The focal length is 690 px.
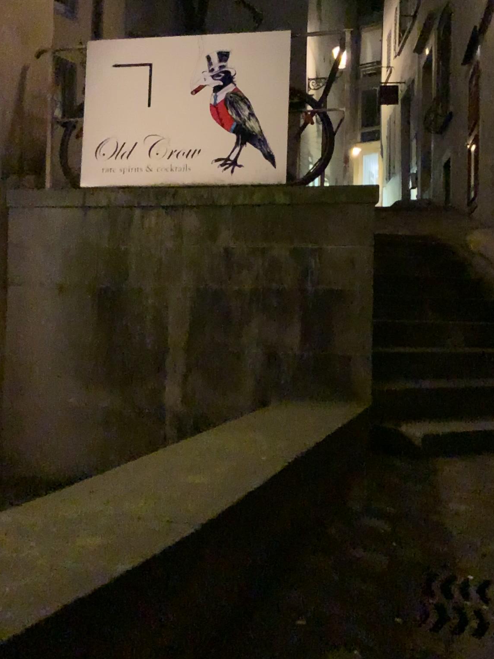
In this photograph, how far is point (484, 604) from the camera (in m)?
2.07

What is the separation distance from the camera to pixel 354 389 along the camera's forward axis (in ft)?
12.5

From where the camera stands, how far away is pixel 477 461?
11.2 feet

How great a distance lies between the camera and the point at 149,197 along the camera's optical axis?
402cm

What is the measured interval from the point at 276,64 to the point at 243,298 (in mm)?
1365

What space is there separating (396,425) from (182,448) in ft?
5.60

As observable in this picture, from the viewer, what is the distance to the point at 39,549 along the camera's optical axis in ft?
4.48

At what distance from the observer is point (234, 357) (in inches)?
154

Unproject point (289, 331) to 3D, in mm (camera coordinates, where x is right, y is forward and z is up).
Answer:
(235, 3846, -8)

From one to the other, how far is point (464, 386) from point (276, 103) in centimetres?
213

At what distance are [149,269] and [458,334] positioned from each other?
2.32 m

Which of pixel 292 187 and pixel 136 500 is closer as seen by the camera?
pixel 136 500

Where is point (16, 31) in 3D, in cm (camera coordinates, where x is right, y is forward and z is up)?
(-140, 415, 181)

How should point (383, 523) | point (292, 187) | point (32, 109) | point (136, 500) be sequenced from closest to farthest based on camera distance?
point (136, 500) < point (383, 523) < point (292, 187) < point (32, 109)

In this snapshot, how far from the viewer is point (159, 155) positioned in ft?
13.3

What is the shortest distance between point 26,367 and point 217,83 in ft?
6.62

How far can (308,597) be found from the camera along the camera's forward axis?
2.02m

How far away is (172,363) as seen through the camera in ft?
13.1

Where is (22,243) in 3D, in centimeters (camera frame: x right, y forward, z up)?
(-134, 414, 51)

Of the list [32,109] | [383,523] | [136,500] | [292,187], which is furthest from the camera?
[32,109]

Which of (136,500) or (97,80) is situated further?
(97,80)

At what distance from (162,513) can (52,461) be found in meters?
2.70
